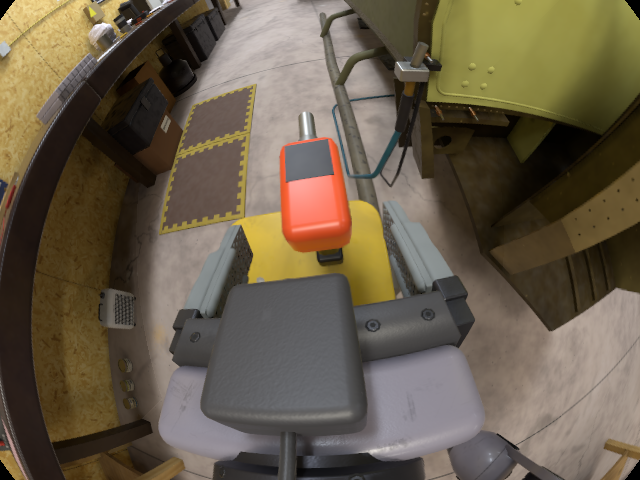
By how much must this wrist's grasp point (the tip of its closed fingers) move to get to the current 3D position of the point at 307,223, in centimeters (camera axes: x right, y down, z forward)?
(-0.5, -0.5, 1.5)

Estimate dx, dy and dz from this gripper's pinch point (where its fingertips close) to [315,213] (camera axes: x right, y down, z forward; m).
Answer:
(0.001, -0.013, 0.017)

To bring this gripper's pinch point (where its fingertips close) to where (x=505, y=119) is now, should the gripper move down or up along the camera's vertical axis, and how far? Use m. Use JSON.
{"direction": "up", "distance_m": 0.325}

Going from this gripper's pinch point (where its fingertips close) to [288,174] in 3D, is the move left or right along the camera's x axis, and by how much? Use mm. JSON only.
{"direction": "left", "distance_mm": 22}

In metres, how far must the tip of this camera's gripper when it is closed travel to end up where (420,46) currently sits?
0.353

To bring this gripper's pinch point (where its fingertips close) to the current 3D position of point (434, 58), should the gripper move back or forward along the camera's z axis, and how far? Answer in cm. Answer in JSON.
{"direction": "forward", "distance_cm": 15.3}

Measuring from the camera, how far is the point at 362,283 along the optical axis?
1.114ft

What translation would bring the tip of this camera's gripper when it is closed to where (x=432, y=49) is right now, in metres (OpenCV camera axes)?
(0.210, -0.342, 0.134)

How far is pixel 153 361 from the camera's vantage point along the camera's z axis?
952 mm

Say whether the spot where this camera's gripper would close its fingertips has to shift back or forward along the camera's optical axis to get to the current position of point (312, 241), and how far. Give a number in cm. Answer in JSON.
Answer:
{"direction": "forward", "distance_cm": 2.2}

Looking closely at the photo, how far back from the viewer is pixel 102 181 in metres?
1.141

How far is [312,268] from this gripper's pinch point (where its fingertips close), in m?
0.205

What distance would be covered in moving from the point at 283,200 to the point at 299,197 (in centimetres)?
1.4

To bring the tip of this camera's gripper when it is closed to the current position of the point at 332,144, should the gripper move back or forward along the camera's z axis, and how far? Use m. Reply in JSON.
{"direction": "forward", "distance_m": 0.039}

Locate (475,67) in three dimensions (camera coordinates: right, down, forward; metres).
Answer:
(0.318, -0.353, 0.310)

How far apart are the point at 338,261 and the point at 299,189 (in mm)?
167

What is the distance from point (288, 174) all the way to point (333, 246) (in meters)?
0.072

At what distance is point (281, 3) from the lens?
2522 mm

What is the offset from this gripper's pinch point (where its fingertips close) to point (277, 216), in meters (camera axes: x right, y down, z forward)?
(-0.068, -0.033, 0.234)

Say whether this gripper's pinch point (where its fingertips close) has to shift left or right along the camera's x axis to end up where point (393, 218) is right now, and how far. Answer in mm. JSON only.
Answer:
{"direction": "right", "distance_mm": 46}
